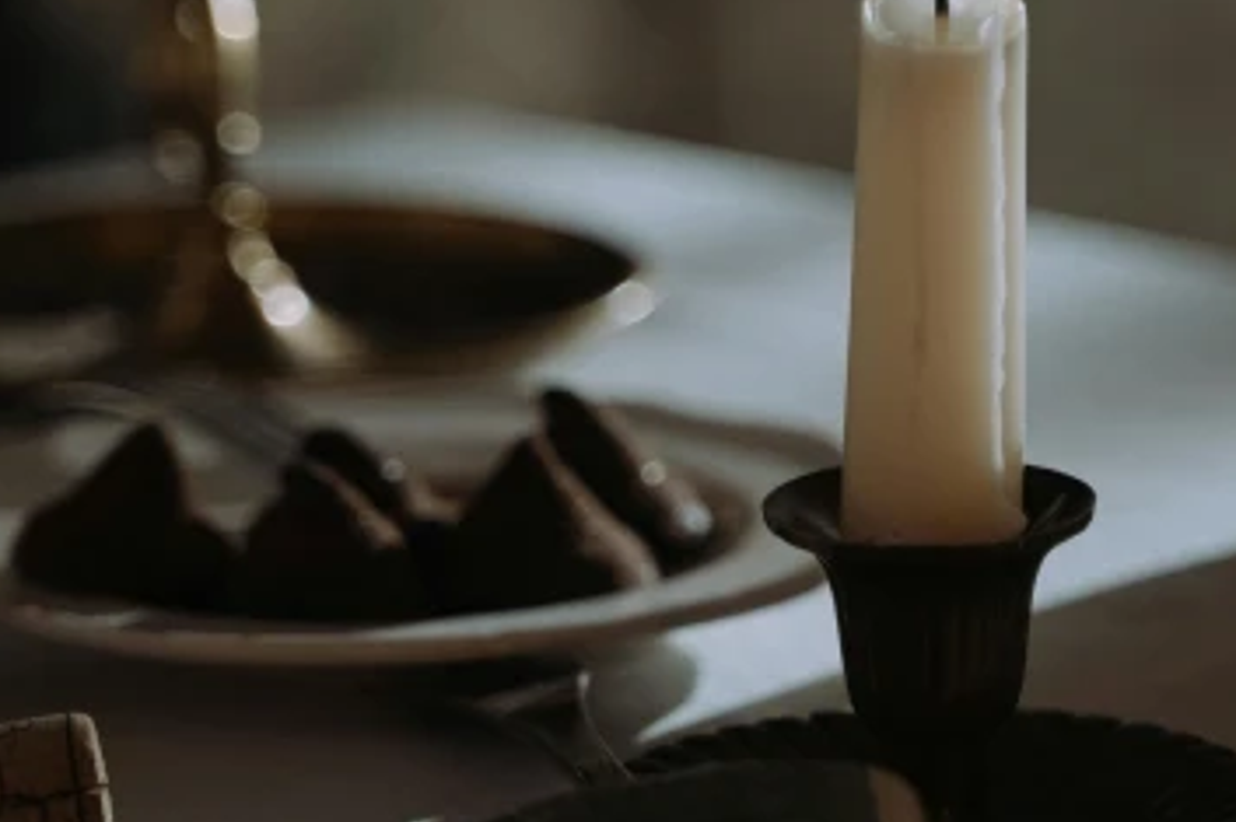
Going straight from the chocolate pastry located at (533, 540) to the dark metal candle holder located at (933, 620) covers 9.8 centimeters.
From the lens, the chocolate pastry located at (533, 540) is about 74.2 centimeters away.
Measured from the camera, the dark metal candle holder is 66.2 centimeters away.
